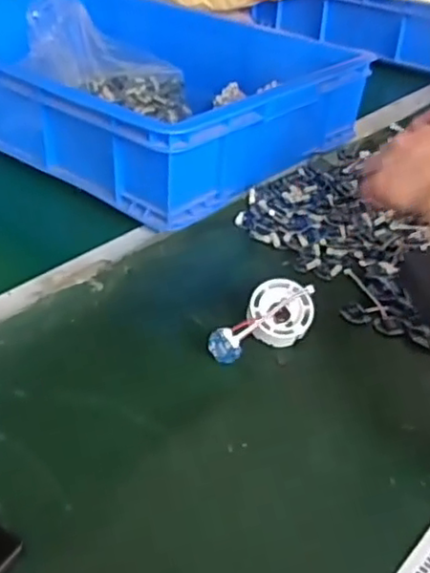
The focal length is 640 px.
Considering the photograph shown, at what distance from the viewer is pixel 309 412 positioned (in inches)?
19.41

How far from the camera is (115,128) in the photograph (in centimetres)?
64.5

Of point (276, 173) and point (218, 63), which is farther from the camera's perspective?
point (218, 63)

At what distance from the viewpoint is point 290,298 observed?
557 millimetres

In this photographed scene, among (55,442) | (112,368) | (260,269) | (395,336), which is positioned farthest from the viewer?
(260,269)

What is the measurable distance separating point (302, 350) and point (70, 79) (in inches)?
21.24

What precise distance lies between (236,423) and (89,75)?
0.59 m

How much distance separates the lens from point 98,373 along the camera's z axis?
502 millimetres

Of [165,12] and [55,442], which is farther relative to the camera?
[165,12]

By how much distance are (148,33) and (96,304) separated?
2.267 feet

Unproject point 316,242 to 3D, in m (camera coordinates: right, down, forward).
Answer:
(0.109, -0.047, 0.682)

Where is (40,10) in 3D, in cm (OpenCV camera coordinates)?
(-25.0, -39.6, 90.9)

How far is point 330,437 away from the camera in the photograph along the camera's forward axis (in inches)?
18.65

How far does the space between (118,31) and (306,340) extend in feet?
2.53

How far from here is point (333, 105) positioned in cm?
85.2

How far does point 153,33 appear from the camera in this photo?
1.09 m

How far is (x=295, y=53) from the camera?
956mm

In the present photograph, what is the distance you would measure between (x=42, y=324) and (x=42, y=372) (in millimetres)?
57

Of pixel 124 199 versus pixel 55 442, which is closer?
pixel 55 442

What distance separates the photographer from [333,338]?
56.9 cm

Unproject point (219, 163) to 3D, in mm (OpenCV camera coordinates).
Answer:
(5, -135, 699)

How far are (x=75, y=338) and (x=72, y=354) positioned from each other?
0.02m

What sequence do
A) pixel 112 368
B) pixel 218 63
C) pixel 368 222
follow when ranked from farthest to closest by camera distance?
1. pixel 218 63
2. pixel 368 222
3. pixel 112 368
